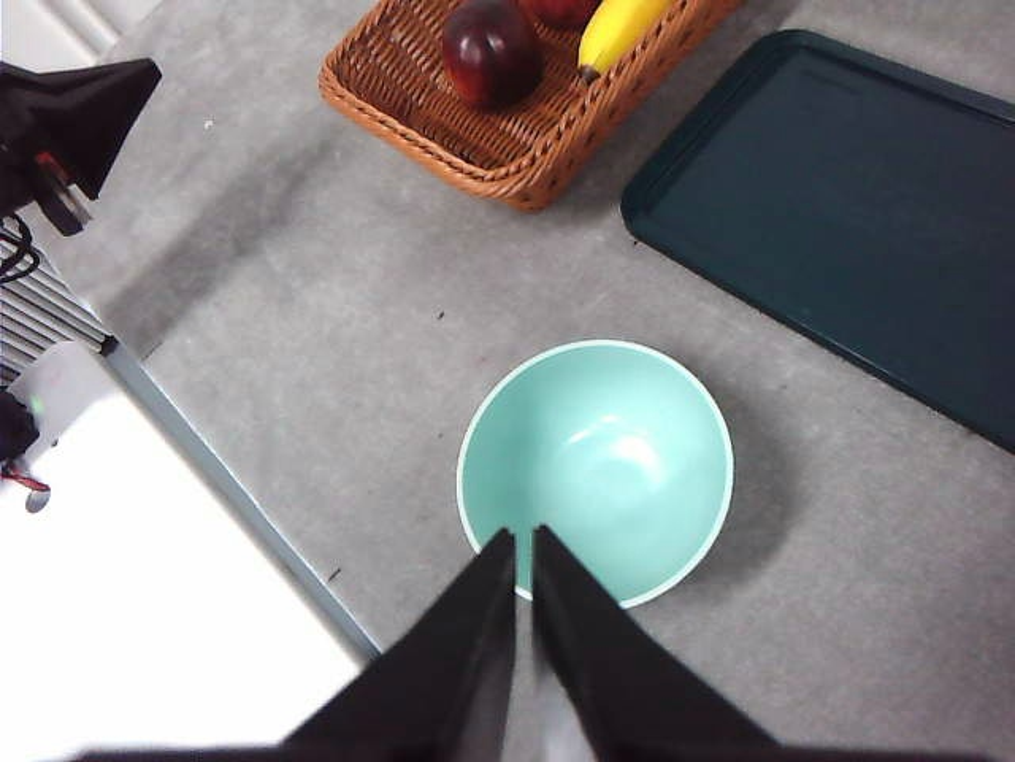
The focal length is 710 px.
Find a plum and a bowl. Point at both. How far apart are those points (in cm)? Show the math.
Plum: at (490, 51), depth ≈ 42.8 cm
Bowl: at (597, 467), depth ≈ 35.8 cm
Difference in the image plane ≈ 24.6 cm
Depth difference = 42.8 - 35.8 = 7.0 cm
Straight-line distance = sqrt(difference in the image plane^2 + depth difference^2) = sqrt(24.6^2 + 7.0^2) = 25.6 cm
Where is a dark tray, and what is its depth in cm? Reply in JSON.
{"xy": [839, 208], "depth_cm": 37.6}
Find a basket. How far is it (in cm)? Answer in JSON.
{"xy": [508, 134], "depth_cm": 46.2}
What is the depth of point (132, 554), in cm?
42.2
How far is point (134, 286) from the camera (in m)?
0.52
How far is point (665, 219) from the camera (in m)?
0.41
